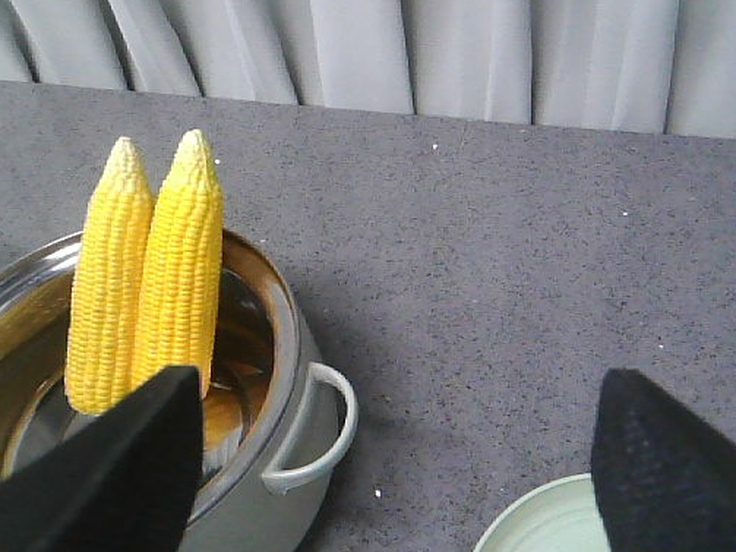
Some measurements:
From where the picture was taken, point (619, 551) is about 11 cm away.
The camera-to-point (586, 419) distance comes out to 50 cm.
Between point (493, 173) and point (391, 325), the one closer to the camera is point (391, 325).
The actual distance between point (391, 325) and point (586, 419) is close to 16 cm.
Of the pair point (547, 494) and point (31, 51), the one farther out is point (31, 51).
